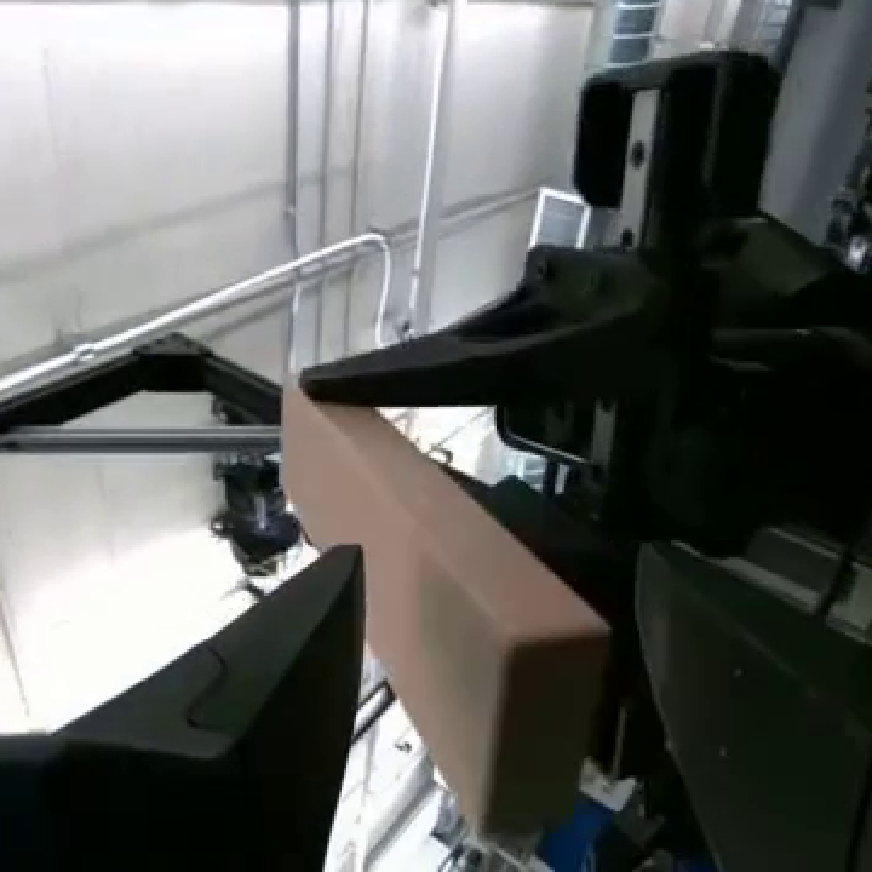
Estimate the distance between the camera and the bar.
11.8 cm.
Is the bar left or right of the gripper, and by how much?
0.7 cm left.
